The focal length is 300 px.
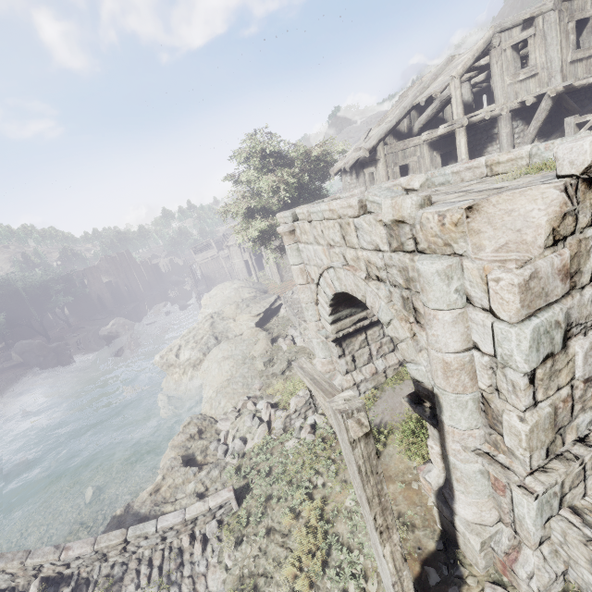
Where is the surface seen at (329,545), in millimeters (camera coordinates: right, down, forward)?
(742, 5481, 6508)

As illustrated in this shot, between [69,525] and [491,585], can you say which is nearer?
[491,585]

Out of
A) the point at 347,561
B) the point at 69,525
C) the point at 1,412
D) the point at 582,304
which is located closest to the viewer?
the point at 582,304

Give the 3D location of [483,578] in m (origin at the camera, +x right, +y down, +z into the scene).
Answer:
(3.00, 4.53, 4.75)

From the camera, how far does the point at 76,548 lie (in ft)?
24.3

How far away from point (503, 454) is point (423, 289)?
255 centimetres

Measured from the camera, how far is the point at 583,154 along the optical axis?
9.41ft

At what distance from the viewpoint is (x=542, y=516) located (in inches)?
154

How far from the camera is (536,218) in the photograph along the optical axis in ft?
10.0

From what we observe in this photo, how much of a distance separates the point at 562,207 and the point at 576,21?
14062 millimetres

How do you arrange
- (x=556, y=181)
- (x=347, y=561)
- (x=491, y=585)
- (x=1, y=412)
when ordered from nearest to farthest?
1. (x=556, y=181)
2. (x=491, y=585)
3. (x=347, y=561)
4. (x=1, y=412)

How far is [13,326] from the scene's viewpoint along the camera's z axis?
4472cm

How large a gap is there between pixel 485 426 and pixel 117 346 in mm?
41262

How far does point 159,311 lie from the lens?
5094 cm

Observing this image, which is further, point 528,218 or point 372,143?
point 372,143

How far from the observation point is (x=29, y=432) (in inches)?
868

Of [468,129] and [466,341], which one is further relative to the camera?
[468,129]

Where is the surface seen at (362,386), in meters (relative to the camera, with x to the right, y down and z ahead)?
(2.12, 2.89, 9.48)

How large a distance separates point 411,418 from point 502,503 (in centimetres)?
357

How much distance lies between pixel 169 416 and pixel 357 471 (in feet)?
60.3

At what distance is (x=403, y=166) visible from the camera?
65.6ft

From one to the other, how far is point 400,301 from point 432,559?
15.2ft

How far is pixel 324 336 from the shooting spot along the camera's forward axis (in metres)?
8.92
